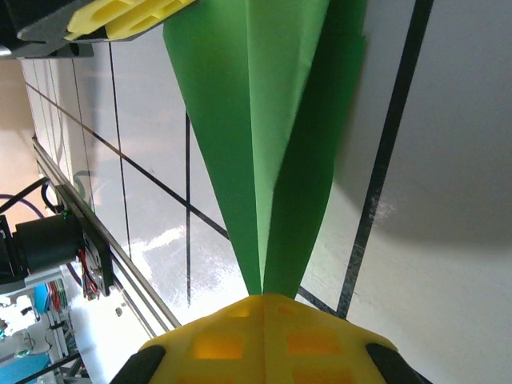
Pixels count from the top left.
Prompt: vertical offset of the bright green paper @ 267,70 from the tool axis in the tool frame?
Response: up by 2.5 in

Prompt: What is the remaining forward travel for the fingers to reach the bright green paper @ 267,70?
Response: 1.1 in

